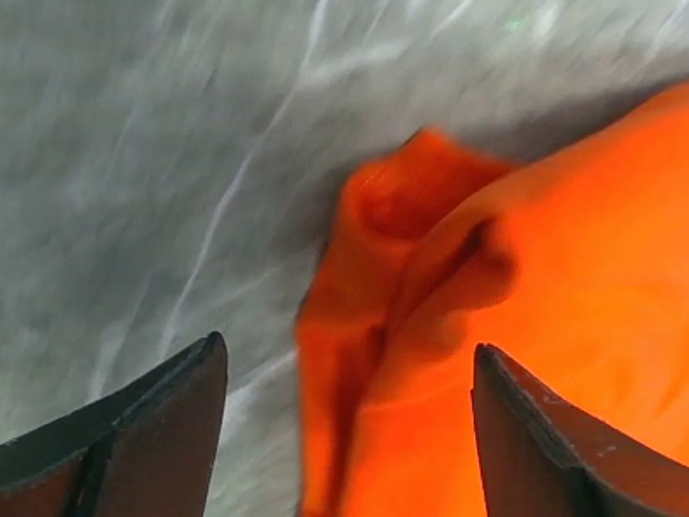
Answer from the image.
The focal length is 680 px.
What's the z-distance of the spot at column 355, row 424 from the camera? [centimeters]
19.1

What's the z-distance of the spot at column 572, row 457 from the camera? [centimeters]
8.3

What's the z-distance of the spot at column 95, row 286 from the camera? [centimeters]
15.3

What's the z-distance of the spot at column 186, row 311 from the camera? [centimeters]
16.8

